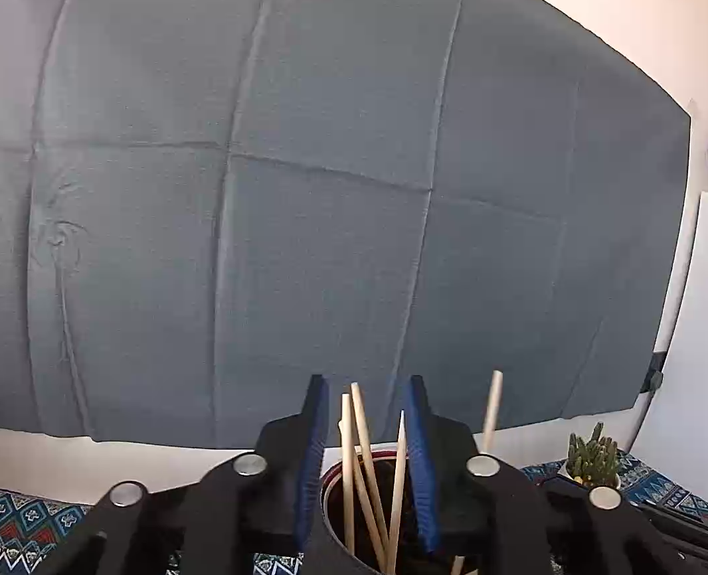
The scene depth at point (511,308) is 495mm.
By my estimate, point (571,391) is 598mm from the camera.
The distance from the camera to point (119,218) comes out to 327mm.
